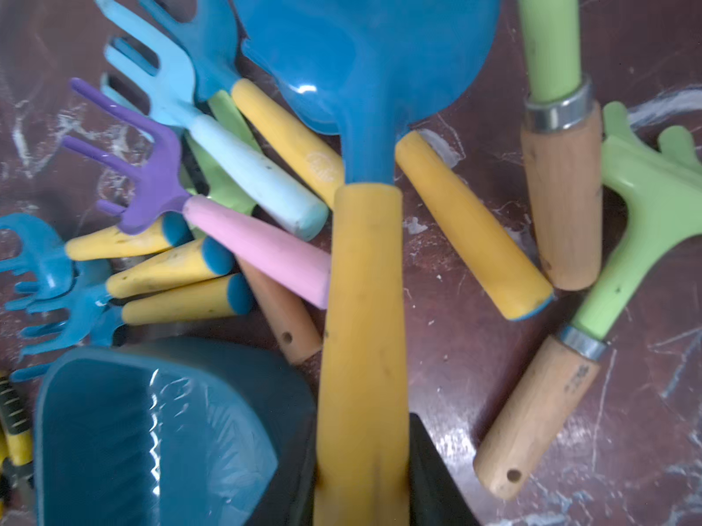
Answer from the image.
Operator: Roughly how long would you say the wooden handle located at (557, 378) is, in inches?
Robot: 3.1 in
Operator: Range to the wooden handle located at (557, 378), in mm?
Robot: 138 mm
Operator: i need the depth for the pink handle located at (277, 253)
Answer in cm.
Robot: 15.4 cm
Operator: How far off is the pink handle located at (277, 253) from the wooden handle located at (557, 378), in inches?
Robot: 5.8 in
